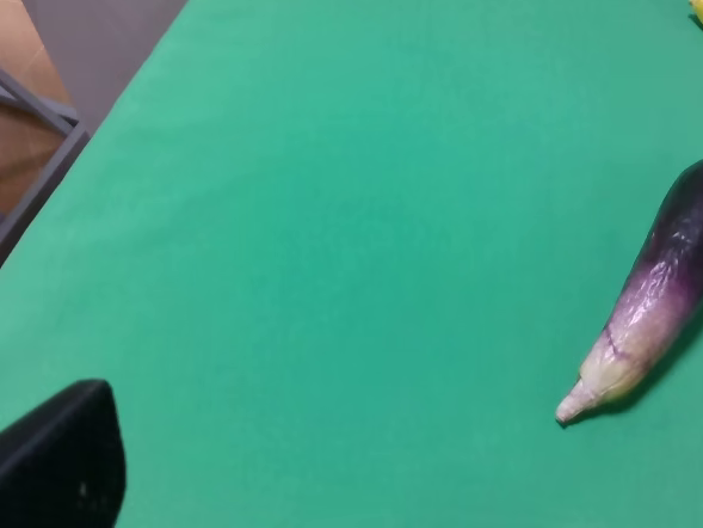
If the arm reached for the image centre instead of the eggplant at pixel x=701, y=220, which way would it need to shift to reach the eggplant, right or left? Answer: right
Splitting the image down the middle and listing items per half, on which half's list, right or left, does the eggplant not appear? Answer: left
